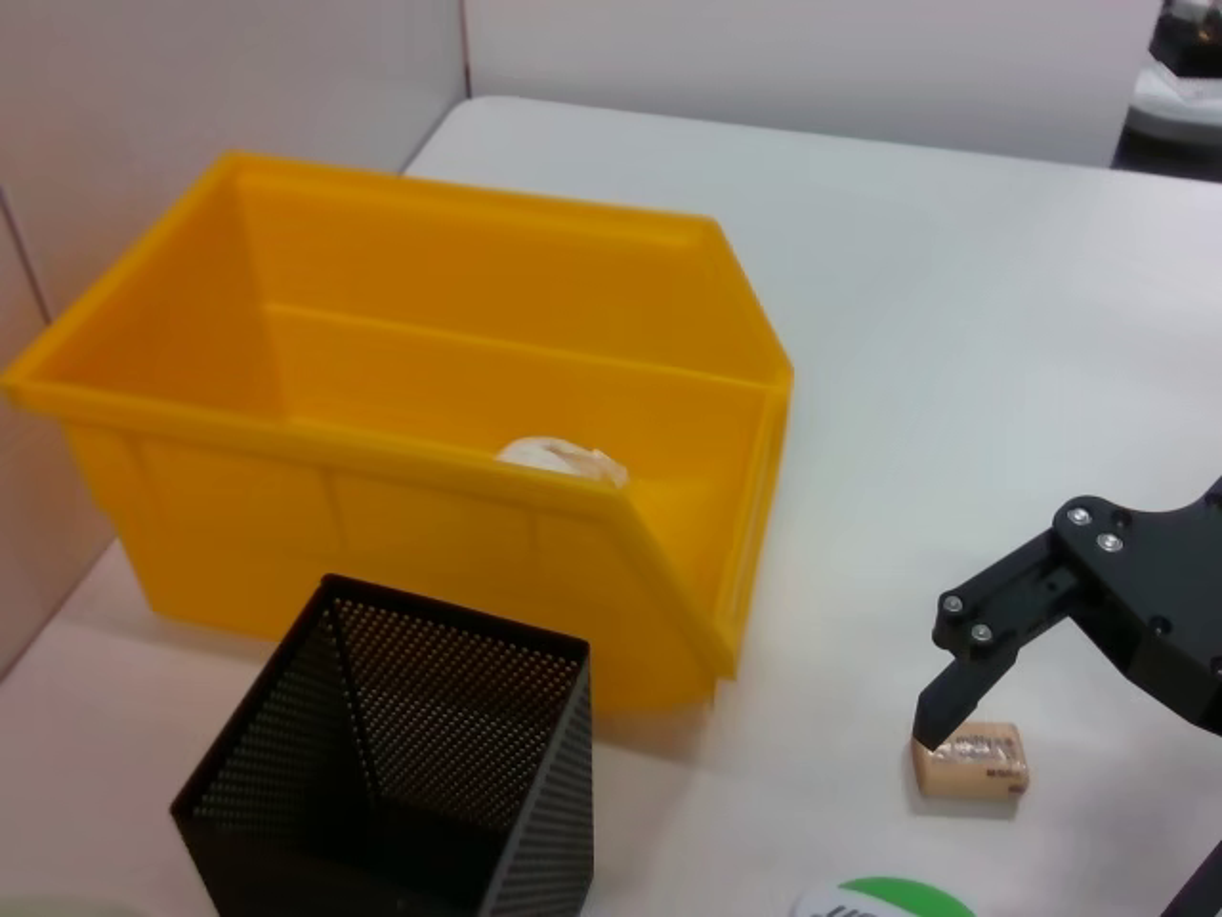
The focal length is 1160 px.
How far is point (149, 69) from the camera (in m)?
0.427
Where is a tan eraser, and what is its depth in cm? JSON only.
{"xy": [976, 761], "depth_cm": 37.0}
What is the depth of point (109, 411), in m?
0.330
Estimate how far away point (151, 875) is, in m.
0.356
